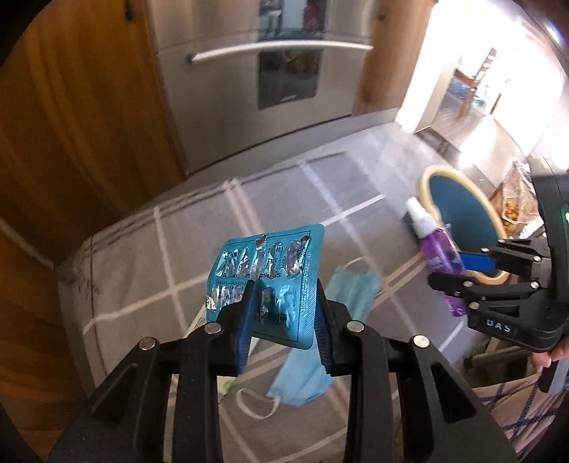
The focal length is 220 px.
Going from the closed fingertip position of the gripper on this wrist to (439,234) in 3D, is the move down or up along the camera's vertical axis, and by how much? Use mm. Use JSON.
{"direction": "up", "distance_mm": 35}

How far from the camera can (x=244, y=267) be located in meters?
0.135

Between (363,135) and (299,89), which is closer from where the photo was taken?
(299,89)

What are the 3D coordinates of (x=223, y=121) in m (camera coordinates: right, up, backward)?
(-0.131, 0.256, -0.439)

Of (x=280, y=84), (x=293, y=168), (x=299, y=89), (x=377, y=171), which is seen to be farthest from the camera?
(x=377, y=171)

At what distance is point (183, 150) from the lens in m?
0.431

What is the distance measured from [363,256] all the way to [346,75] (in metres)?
0.571

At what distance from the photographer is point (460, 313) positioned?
146 millimetres

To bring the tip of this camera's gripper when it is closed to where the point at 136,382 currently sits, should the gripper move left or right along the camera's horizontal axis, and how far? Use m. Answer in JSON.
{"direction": "left", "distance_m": 0.042}

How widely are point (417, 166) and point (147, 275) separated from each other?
3.130ft

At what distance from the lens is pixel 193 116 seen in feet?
1.254

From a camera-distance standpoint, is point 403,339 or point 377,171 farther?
point 377,171

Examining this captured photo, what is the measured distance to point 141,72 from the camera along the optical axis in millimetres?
237

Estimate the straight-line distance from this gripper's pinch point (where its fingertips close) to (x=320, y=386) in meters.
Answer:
0.138

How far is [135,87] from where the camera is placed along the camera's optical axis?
25.2 cm

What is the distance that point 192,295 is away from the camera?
24.1cm

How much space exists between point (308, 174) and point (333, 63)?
40.2 cm

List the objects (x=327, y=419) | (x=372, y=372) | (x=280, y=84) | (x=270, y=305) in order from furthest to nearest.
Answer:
(x=280, y=84) → (x=327, y=419) → (x=270, y=305) → (x=372, y=372)

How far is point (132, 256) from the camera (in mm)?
256

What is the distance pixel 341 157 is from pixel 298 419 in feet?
1.324

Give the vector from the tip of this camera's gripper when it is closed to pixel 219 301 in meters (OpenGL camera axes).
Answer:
(-0.043, -0.011, -0.011)

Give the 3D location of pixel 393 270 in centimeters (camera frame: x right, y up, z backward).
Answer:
(15.2, -4.9, -26.8)

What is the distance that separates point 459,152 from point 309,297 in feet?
4.513

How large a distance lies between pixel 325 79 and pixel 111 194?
621 mm

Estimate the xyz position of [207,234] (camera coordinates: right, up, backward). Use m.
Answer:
(-0.100, -0.001, -0.282)

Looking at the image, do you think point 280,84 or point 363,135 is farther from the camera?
point 363,135

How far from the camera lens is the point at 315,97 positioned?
21.05 inches
